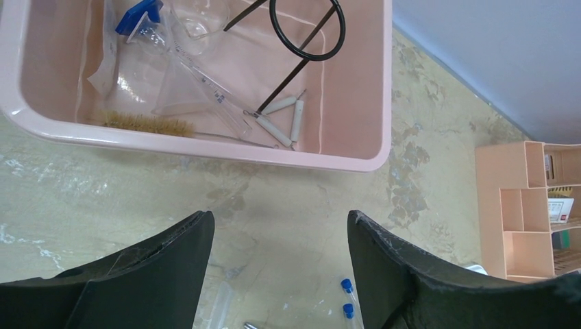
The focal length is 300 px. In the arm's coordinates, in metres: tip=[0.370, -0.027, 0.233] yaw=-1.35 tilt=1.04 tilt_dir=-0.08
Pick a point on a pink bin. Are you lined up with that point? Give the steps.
Pink bin: pixel (345, 133)
Spot straight below the gripper: (201, 210)
Error right in the picture ≈ 0.135 m
Error up in the picture ≈ 0.086 m
Picture right, in the arm's axes = (cos(yaw), sin(yaw)) = (cos(-1.35), sin(-1.35)) = (0.219, -0.976)
Picture up, in the arm's axes = (-sin(yaw), cos(yaw)) = (0.976, 0.219)
Move = error right × picture right + error up × picture up = 0.135 × (0.219, -0.976) + 0.086 × (0.976, 0.219) = (0.114, -0.113) m
New position = tip + move = (0.370, -0.027) + (0.114, -0.113) = (0.484, -0.140) m
Distance to move = √(0.114² + (-0.113)²) = 0.161 m
Lined up (within 0.02 m)? 0.161 ≥ 0.02, so no
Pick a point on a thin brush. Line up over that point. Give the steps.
Thin brush: pixel (174, 127)
Spot straight below the gripper: (201, 210)
Error right in the picture ≈ -0.037 m
Error up in the picture ≈ 0.092 m
Picture right, in the arm's axes = (cos(yaw), sin(yaw)) = (cos(-1.35), sin(-1.35)) = (0.219, -0.976)
Picture up, in the arm's axes = (-sin(yaw), cos(yaw)) = (0.976, 0.219)
Move = error right × picture right + error up × picture up = -0.037 × (0.219, -0.976) + 0.092 × (0.976, 0.219) = (0.082, 0.056) m
New position = tip + move = (0.370, -0.027) + (0.082, 0.056) = (0.452, 0.029) m
Distance to move = √(0.082² + 0.056²) = 0.099 m
Lined up to begin with (within 0.02 m)? 0.099 ≥ 0.02, so no
